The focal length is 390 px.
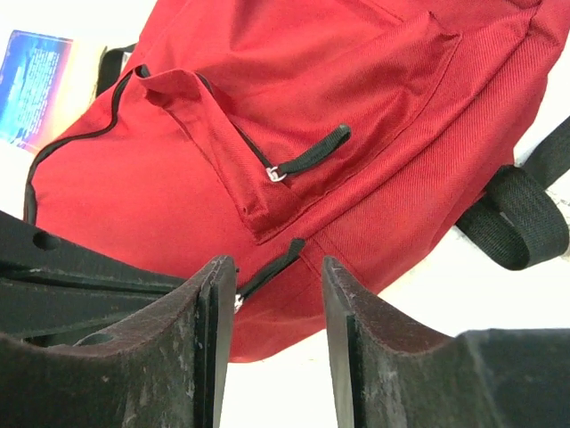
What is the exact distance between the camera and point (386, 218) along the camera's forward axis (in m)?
0.211

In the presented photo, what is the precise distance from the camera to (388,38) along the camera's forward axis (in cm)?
23.1

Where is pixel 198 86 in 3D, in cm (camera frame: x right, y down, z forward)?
(-6.3, -9.2, 28.0)

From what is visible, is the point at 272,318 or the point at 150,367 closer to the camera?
the point at 150,367

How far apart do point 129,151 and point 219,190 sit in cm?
11.4

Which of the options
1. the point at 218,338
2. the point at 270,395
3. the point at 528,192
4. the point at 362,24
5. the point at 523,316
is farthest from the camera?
the point at 270,395

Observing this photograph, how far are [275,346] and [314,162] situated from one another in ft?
0.383

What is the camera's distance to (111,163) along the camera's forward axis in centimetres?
34.6

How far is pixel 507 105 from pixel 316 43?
0.485 feet

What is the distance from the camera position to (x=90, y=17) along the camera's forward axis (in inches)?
19.27

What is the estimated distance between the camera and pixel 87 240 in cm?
33.5

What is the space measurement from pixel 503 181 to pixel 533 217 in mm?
26

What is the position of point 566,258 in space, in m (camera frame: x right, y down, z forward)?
(0.181, 0.028, 0.242)

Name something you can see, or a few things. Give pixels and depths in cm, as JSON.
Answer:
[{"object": "bag", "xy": [178, 196], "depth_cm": 30.0}]

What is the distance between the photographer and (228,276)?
12.8 cm

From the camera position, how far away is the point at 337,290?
0.104 metres

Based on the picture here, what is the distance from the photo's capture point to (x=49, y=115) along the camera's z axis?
462 mm

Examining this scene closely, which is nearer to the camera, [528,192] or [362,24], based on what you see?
[528,192]
